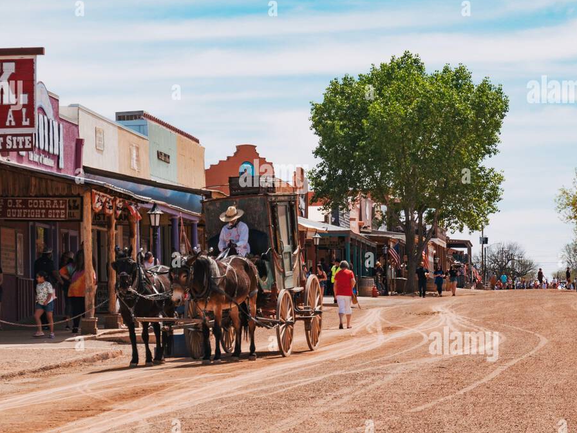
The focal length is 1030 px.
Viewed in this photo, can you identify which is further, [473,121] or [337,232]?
[473,121]

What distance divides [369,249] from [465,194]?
28.3 feet

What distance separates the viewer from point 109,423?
10.0 m

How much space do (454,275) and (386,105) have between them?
10282mm

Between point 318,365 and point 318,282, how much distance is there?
429 centimetres

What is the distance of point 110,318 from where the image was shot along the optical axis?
2437 cm

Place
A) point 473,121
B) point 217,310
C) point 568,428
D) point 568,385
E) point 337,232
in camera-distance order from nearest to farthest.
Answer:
point 568,428
point 568,385
point 217,310
point 337,232
point 473,121

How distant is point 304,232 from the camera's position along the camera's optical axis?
132ft

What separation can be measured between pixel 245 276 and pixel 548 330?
877cm

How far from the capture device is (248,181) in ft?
67.2

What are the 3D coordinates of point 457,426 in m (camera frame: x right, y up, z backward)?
(1.54, -1.92, -9.47)

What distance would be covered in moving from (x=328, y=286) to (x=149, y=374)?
39.6 meters

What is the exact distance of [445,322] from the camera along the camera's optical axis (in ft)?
90.8

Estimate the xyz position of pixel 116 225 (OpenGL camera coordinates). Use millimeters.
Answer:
(-4996, -253, -29966)

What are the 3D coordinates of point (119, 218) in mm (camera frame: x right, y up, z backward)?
(-4688, -63, -28547)

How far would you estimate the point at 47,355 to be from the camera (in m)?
18.4

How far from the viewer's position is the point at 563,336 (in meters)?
20.8

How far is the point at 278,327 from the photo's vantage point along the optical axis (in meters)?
17.4

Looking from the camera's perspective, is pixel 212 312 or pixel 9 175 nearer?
pixel 212 312

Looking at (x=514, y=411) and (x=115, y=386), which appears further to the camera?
(x=115, y=386)

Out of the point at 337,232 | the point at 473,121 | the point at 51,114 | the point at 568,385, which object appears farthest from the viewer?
the point at 473,121

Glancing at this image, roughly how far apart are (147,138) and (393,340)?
22.4 meters

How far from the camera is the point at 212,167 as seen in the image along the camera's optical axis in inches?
2782
